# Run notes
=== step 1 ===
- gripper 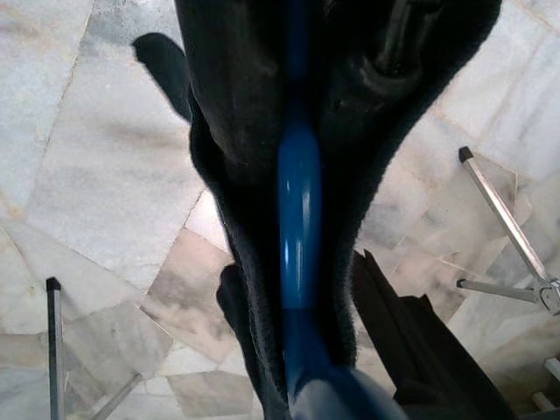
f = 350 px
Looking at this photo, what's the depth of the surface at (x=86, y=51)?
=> 645 mm
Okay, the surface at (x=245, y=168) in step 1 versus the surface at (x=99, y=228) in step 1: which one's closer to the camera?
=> the surface at (x=245, y=168) in step 1
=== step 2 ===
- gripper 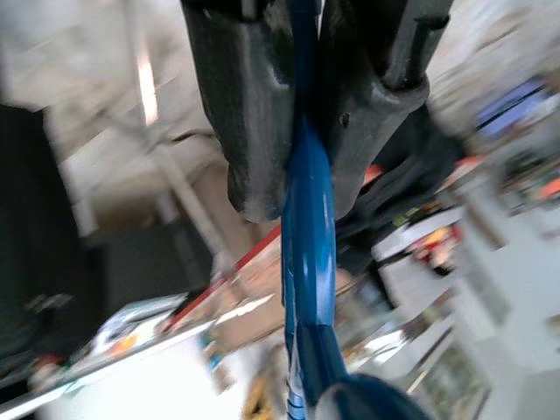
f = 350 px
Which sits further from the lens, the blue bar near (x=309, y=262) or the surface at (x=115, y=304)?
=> the surface at (x=115, y=304)
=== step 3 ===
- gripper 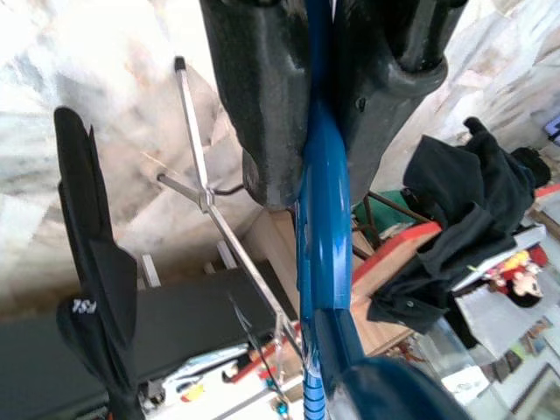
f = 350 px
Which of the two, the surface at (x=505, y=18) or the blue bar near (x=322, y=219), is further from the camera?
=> the surface at (x=505, y=18)
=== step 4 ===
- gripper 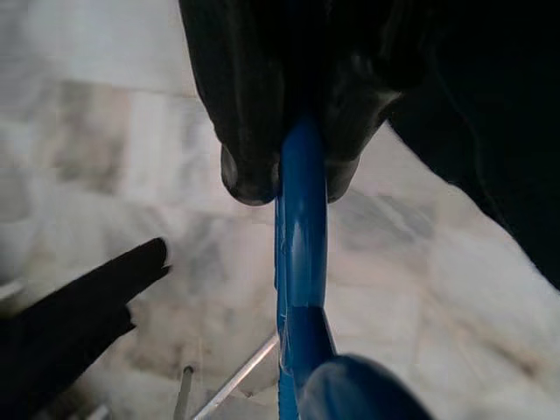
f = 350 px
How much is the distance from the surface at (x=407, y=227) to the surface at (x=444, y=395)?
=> 427 mm
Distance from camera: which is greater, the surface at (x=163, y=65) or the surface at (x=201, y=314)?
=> the surface at (x=201, y=314)
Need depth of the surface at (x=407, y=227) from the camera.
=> 737 mm
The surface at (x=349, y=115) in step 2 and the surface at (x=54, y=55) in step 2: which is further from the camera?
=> the surface at (x=54, y=55) in step 2
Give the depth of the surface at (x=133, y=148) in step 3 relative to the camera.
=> 1090 mm
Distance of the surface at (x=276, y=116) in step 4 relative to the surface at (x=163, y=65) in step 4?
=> 886 mm
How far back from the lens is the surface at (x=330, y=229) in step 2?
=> 68 mm
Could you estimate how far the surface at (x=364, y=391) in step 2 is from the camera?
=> 58 mm
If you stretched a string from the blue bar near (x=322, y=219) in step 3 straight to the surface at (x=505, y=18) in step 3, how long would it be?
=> 1966 mm
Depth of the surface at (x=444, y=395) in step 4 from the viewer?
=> 815 mm
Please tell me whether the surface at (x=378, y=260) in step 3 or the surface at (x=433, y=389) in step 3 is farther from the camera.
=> the surface at (x=378, y=260) in step 3
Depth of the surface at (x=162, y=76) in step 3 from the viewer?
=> 941 mm
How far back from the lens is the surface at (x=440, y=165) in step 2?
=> 919 mm
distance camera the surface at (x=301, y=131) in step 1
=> 71 mm
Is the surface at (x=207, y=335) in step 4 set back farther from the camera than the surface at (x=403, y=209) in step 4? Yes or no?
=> yes
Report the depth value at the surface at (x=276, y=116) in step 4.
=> 63 mm
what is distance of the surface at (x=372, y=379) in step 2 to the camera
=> 61 mm
